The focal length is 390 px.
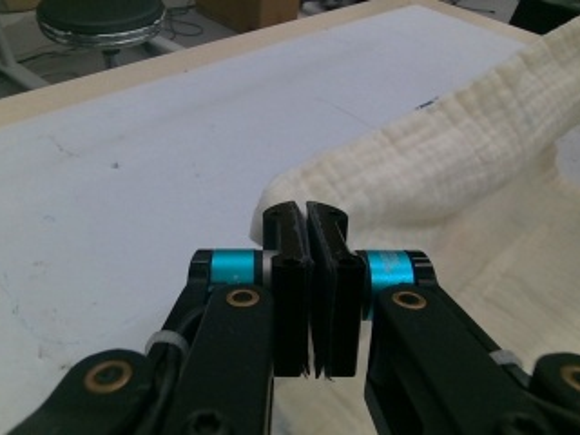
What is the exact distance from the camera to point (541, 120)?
0.218 metres

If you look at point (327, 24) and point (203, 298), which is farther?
point (327, 24)

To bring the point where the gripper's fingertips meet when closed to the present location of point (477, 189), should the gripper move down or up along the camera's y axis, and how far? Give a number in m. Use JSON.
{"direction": "up", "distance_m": 0.021}

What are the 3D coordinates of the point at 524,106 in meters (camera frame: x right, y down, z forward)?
(0.122, -0.059, 0.214)

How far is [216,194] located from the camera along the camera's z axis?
0.262 m

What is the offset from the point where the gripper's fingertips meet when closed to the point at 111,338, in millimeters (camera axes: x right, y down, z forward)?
(-87, 51, 68)

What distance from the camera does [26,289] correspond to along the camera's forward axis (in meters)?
0.193

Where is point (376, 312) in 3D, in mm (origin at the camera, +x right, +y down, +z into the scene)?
(16, 18, 74)

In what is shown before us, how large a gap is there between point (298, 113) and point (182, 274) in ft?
0.657

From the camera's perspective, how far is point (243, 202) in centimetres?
26.0

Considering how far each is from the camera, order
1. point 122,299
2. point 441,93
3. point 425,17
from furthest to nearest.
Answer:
point 425,17
point 441,93
point 122,299

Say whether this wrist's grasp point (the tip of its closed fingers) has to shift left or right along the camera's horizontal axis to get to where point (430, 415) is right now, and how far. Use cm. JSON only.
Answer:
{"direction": "right", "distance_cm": 1.7}

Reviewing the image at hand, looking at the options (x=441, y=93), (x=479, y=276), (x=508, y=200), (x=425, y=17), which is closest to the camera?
(x=479, y=276)

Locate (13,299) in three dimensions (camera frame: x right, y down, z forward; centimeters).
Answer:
(-14.0, 4.2, 18.7)

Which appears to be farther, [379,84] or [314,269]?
[379,84]

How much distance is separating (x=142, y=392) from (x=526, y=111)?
0.231 meters

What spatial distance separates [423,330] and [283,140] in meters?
0.268

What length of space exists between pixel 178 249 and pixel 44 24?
1.004m

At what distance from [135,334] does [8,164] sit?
0.170 m

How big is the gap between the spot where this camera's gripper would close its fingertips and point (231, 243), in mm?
126

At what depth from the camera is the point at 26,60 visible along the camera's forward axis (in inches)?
64.34

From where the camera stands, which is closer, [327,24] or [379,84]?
[379,84]

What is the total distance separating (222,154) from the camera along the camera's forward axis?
294 millimetres

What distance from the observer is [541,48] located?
0.216 m

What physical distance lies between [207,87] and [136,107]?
0.234 ft

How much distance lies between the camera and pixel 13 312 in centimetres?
18.2

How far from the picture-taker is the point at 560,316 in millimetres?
230
